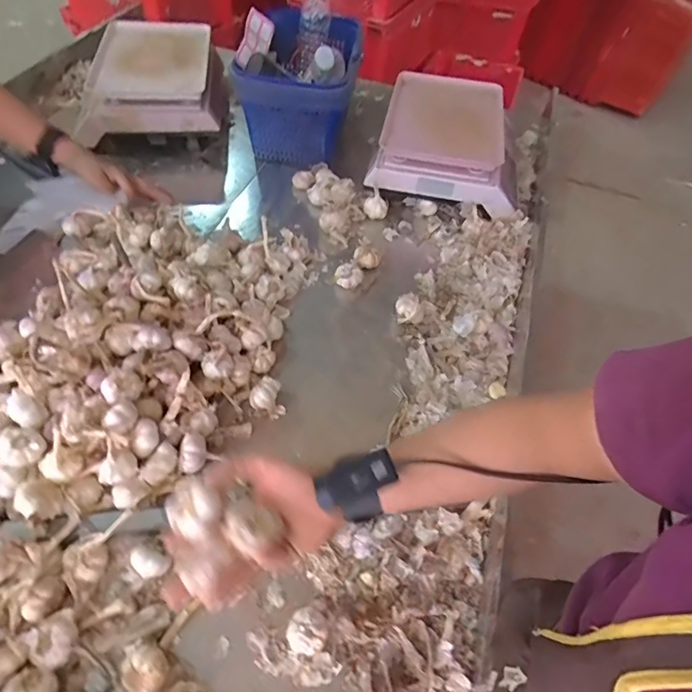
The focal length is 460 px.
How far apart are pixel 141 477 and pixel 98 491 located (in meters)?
0.054

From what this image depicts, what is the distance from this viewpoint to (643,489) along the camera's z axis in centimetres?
28.6

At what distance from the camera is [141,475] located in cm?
53.1

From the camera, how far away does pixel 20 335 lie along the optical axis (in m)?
0.616

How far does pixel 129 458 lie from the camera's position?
1.742ft

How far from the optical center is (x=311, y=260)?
0.770 meters

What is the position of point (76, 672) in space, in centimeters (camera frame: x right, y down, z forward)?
(-26.6, 32.3, 45.7)

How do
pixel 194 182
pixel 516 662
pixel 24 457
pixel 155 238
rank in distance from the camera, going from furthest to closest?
pixel 194 182 → pixel 155 238 → pixel 24 457 → pixel 516 662

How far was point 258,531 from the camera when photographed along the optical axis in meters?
0.374

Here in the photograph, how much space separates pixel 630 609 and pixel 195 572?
28.2cm

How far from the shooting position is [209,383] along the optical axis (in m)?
0.613

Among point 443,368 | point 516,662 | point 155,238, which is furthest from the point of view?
point 155,238

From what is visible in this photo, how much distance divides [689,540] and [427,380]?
460mm

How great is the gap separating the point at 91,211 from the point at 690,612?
0.880m

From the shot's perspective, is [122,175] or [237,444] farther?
[122,175]

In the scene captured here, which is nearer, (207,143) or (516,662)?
(516,662)

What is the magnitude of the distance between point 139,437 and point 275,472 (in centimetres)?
22.2

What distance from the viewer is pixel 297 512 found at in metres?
0.403

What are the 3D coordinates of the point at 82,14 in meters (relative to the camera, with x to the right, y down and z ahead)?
(-0.892, -1.122, 1.570)

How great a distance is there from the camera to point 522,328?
0.686 metres

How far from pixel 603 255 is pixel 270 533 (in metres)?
1.296

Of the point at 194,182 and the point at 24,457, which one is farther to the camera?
the point at 194,182

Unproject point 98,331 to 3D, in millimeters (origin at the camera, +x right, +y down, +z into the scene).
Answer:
(-311, -19, 582)
